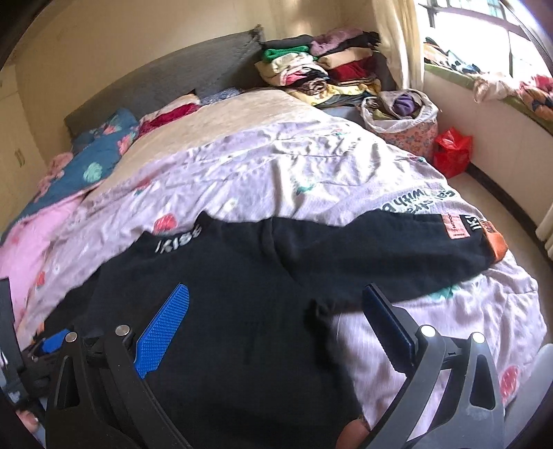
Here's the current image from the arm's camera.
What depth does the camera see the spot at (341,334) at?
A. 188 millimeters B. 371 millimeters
A
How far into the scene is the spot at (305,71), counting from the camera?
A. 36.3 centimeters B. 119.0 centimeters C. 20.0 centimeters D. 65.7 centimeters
B
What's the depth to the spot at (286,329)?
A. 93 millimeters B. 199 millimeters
B
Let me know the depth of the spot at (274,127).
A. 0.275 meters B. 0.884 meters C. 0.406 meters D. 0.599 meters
D
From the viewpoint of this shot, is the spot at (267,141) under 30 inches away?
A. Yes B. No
A
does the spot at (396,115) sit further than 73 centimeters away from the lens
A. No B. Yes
B
